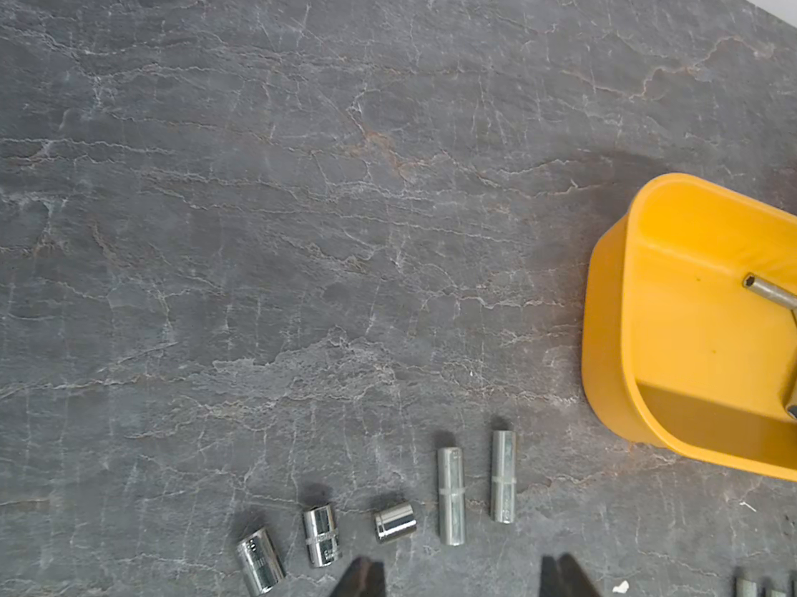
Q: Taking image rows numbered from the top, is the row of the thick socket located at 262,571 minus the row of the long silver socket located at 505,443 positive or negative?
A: positive
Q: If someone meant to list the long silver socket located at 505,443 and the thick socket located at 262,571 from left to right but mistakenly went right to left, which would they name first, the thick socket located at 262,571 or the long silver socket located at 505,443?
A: the long silver socket
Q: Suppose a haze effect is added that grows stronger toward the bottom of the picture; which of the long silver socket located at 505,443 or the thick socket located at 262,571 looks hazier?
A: the thick socket
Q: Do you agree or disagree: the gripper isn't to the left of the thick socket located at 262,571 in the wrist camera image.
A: agree
